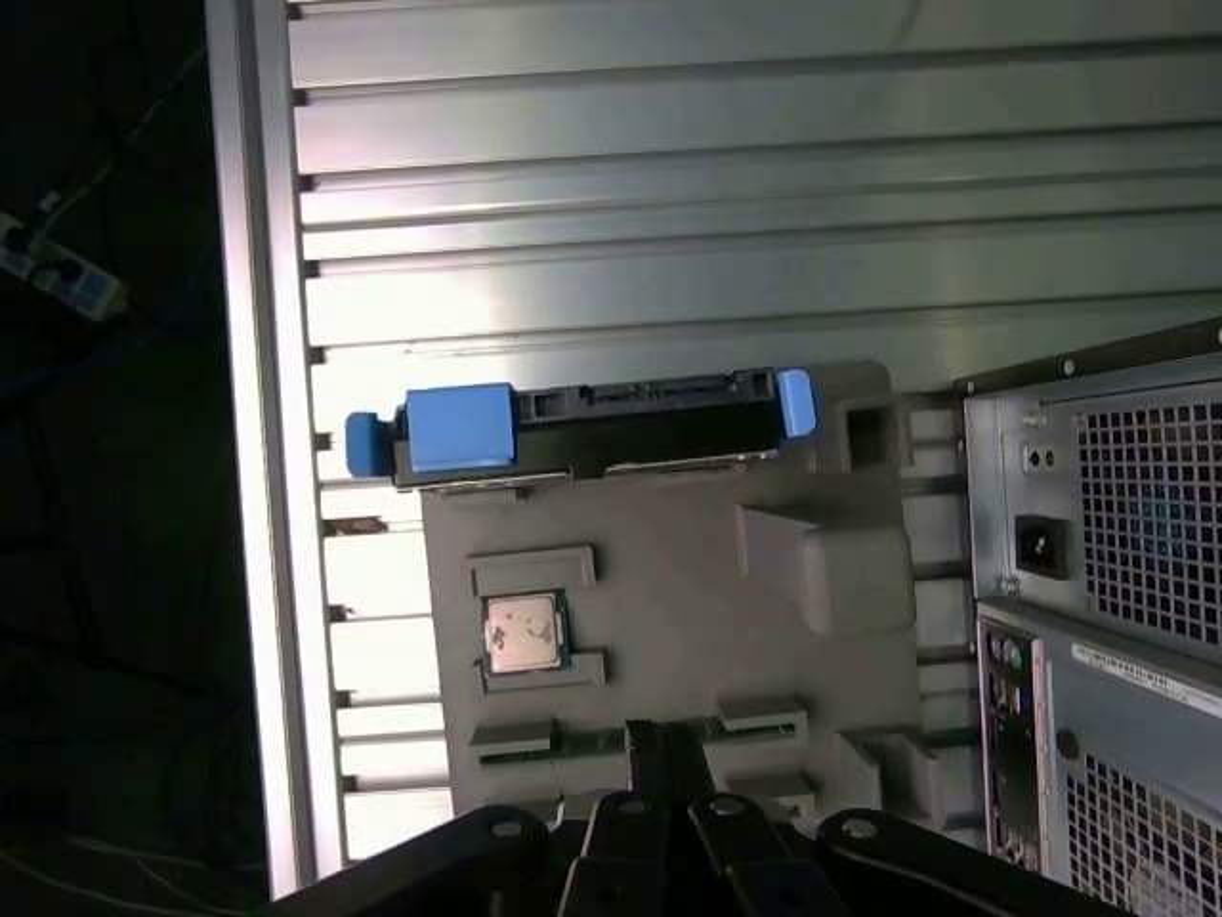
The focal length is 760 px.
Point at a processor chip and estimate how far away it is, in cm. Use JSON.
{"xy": [524, 625], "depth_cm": 33.3}
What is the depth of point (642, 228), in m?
0.35
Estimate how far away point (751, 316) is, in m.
0.35
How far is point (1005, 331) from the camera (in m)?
0.35
